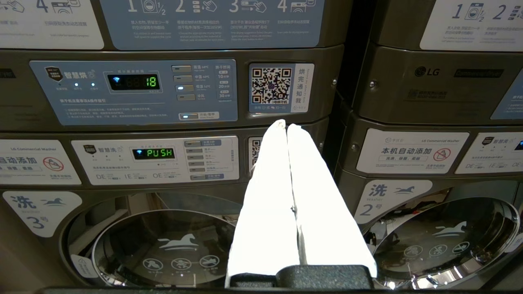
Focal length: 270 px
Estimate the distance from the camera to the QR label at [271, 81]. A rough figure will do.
412 millimetres from the camera.

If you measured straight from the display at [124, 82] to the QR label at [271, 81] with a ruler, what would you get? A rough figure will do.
They're about 213 millimetres apart.

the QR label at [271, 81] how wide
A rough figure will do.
Probably around 61 millimetres.

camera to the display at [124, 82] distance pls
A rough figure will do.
381 millimetres from the camera.

